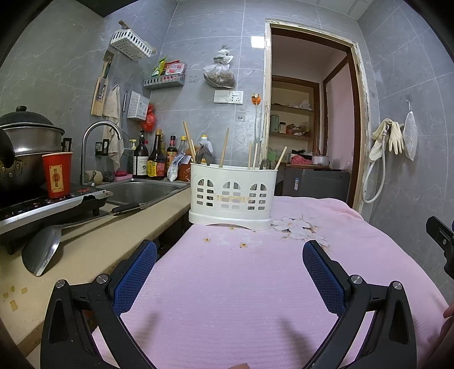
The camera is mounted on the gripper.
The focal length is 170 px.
Suppose the pink flowered cloth located at column 230, row 296 doesn't move. Would the white plastic utensil holder located at column 226, row 195 have to travel farther from the camera or closer to the camera to reach it?
closer
With fingers that open to 8 centimeters, is the white plastic utensil holder located at column 226, row 195 too wide for the gripper to close around it? Reply YES or NO.
YES.
To be placed on the white plastic utensil holder located at column 226, row 195, does the pink flowered cloth located at column 230, row 296 have to go down or up in the frame?
up
